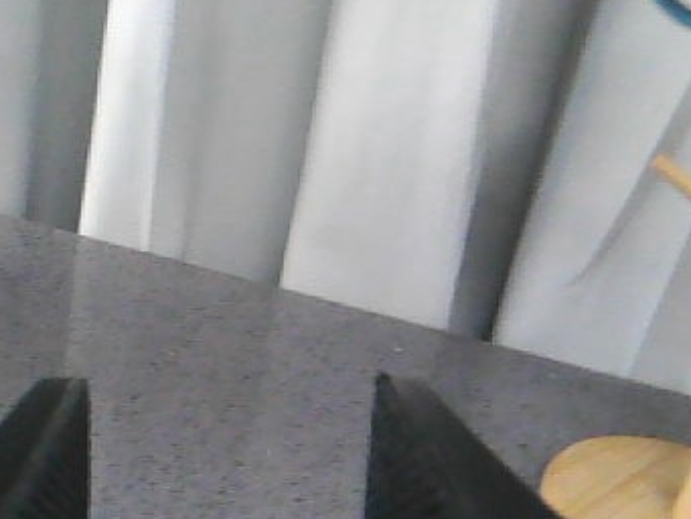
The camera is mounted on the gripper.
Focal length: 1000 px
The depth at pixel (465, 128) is 22.2 inches.
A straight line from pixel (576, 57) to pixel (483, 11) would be 2.5 inches long.
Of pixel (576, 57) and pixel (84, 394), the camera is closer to pixel (84, 394).
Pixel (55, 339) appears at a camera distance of 20.3 inches.
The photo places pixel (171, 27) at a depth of 22.1 inches.
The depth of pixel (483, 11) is 21.1 inches.
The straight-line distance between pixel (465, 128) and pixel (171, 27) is 6.9 inches.
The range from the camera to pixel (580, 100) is 22.0 inches.
